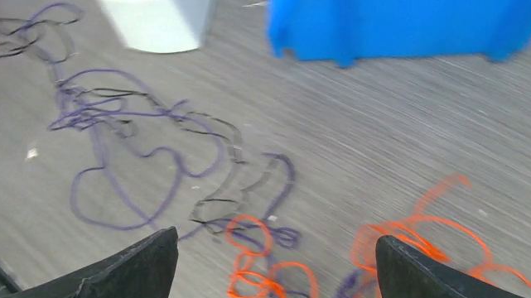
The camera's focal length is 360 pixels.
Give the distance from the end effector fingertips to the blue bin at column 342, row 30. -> 22.6 centimeters
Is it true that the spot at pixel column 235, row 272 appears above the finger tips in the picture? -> no
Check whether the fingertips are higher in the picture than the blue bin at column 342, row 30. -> no
